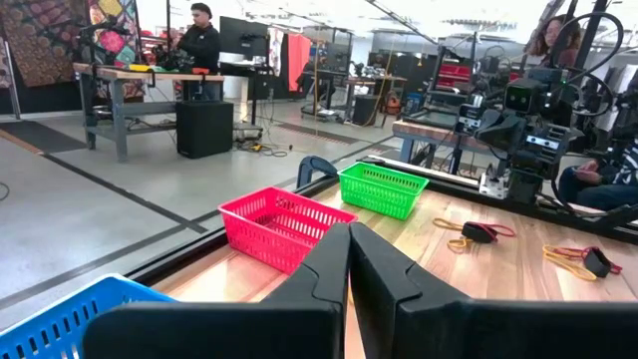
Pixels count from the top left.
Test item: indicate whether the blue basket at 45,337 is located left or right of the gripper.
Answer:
left
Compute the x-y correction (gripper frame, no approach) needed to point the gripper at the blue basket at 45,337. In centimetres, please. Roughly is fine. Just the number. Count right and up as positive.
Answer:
-20, -12
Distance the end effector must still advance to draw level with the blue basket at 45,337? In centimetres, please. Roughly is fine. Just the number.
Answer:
8
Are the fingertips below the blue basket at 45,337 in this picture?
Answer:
no
